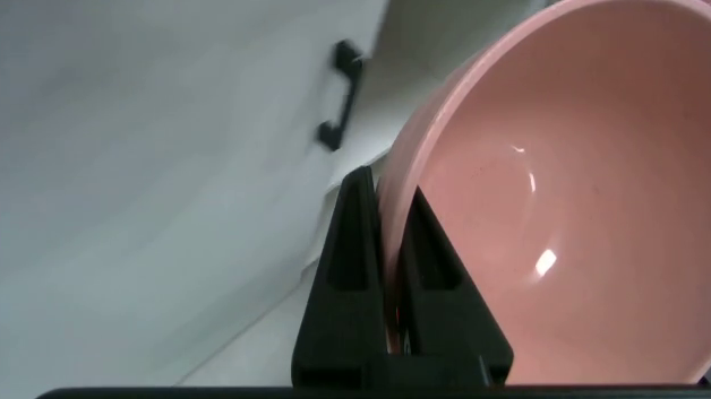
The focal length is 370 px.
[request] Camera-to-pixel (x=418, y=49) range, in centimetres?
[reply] Around 69.3 centimetres.
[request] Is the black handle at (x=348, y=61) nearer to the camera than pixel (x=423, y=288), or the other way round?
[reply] Pixel (x=423, y=288), I think.
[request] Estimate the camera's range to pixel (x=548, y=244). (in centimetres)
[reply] Roughly 16.1 centimetres.
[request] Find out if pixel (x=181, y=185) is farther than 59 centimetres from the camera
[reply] no
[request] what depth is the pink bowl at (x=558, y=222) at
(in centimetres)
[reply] It's 16.0 centimetres away.
